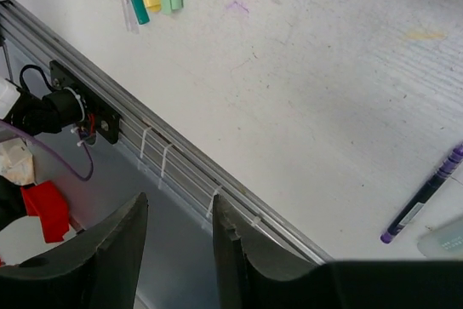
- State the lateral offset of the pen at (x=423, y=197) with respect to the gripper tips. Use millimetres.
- Maybe 195 mm right.
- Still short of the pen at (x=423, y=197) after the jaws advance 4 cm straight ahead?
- yes
